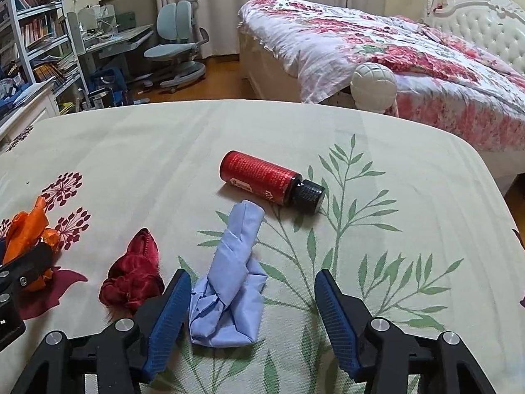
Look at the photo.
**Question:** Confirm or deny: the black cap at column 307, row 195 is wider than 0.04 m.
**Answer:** no

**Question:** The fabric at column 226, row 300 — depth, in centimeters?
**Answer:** 11.0 cm

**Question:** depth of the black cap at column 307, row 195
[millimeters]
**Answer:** 152 mm

